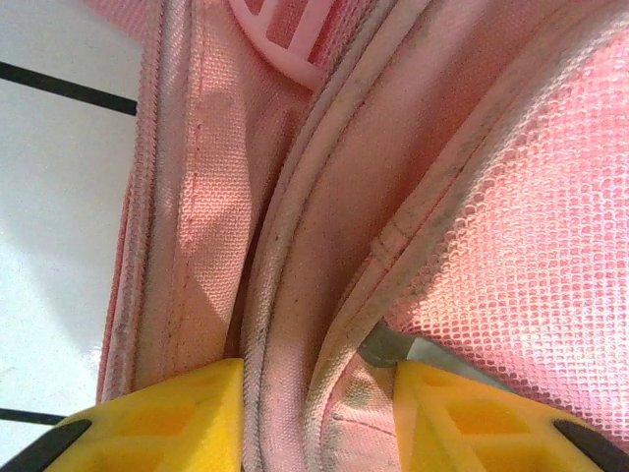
1. Now find how far point (463, 185) is from point (622, 187). Give it in cm. Just the number.
3.0
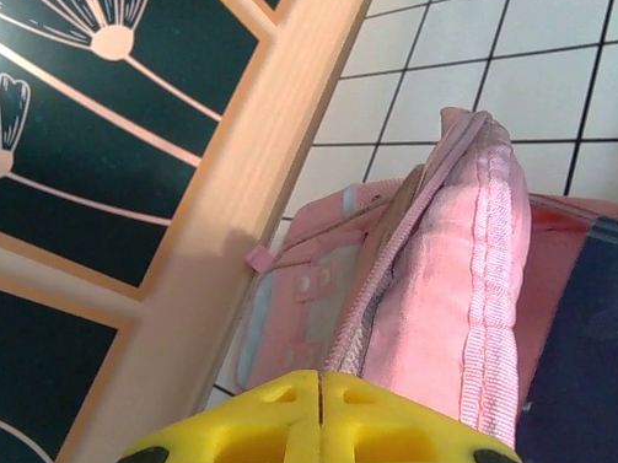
2. Now find how far point (3, 291) is from point (191, 144). Give it in cm. Just the number.
22.1
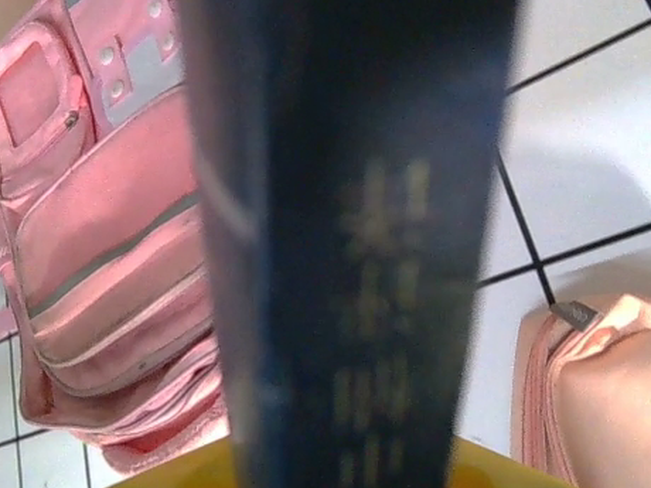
3. Now find how far point (91, 485) is from point (159, 177). Give it in cm. Just the number.
27.5
